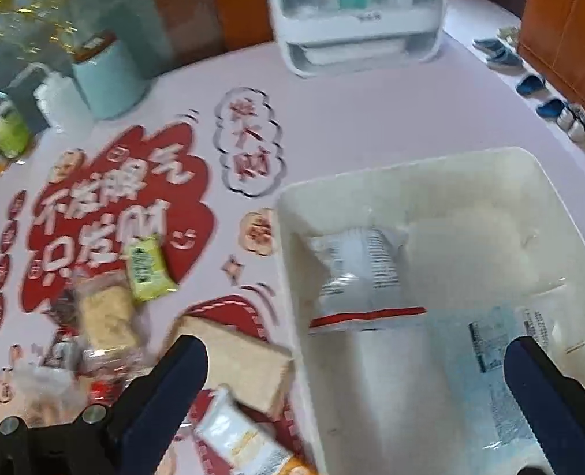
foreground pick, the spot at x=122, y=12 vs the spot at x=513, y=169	spot at x=513, y=169
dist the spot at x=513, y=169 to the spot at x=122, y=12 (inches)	26.6
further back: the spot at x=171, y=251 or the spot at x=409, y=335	spot at x=171, y=251
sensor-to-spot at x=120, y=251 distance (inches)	15.5
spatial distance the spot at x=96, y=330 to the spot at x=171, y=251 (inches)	4.8
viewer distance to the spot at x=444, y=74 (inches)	18.6
